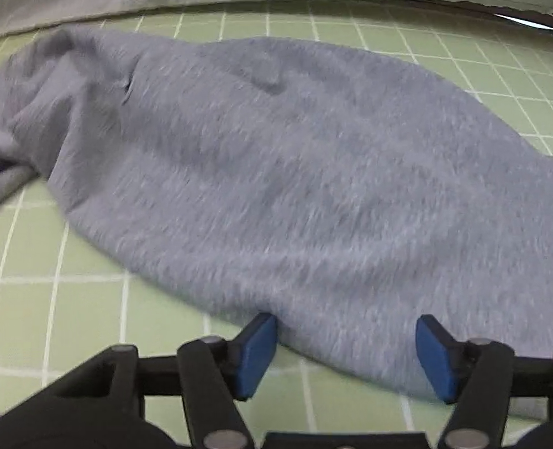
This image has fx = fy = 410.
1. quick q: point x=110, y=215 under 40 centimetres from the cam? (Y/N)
Y.
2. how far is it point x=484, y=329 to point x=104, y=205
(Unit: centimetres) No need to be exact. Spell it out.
Eighteen centimetres.
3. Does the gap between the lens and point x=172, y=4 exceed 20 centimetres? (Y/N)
Y.
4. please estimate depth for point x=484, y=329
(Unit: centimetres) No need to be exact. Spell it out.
Fifteen centimetres.
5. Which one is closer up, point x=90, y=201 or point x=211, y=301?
Point x=211, y=301.
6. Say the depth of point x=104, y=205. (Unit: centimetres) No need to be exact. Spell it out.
Nineteen centimetres.
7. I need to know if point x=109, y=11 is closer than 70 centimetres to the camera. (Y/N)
Y.
